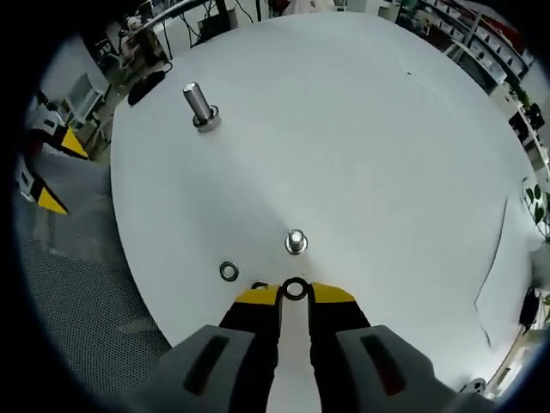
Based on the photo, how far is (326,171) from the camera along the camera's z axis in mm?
181

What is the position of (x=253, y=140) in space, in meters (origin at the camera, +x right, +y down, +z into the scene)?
(-0.040, -0.074, 0.195)

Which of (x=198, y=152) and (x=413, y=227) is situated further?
(x=198, y=152)

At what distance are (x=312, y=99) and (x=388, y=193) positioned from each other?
0.155 metres

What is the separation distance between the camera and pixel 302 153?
0.616 ft

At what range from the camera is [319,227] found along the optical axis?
16.5 cm

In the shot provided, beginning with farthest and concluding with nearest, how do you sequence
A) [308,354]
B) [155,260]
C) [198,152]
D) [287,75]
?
[287,75] > [198,152] > [155,260] > [308,354]

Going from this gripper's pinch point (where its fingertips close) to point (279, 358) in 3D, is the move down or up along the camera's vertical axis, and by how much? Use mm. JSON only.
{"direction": "down", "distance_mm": 92}

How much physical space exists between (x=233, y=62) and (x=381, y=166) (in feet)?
1.062

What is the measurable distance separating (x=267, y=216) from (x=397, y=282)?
0.480 ft

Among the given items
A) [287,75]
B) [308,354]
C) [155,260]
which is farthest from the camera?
[287,75]

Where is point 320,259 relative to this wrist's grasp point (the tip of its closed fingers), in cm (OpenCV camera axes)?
(1.7, -0.7, 2.9)

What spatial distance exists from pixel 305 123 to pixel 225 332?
8.32 inches

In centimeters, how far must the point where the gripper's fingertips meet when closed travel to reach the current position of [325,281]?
3.4

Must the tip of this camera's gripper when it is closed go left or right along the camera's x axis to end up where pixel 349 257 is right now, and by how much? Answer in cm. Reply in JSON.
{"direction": "right", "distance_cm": 4.5}

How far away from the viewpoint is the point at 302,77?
0.230 metres

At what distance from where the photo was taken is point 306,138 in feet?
0.634

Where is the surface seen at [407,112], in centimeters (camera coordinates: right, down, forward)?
(18.4, -14.3, 20.7)

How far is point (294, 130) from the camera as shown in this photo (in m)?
0.197

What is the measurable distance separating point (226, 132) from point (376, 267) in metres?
0.225

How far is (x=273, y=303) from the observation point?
0.263 feet

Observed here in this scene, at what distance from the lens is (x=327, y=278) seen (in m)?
0.152

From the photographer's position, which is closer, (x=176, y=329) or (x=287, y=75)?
(x=176, y=329)

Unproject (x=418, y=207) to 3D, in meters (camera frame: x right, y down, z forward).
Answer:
(0.145, 0.003, 0.166)

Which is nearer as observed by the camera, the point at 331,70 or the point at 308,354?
the point at 308,354

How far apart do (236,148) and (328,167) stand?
0.341 ft

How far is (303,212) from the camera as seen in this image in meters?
0.170
